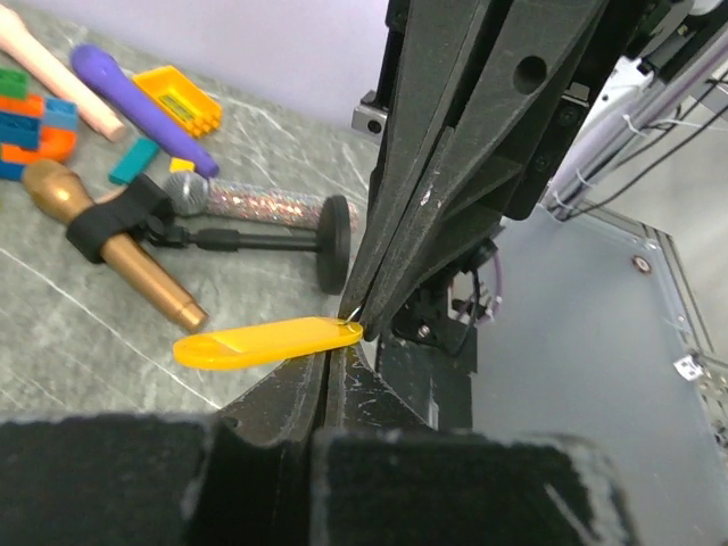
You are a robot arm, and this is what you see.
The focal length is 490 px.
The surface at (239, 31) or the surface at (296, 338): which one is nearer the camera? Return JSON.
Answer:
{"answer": "surface at (296, 338)"}
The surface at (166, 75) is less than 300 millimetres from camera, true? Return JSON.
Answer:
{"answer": false}
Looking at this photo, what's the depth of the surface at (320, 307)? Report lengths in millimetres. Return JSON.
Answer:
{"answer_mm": 553}
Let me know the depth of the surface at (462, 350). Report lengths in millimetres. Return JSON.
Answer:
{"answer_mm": 591}
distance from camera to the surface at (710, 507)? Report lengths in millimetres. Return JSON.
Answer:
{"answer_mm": 603}
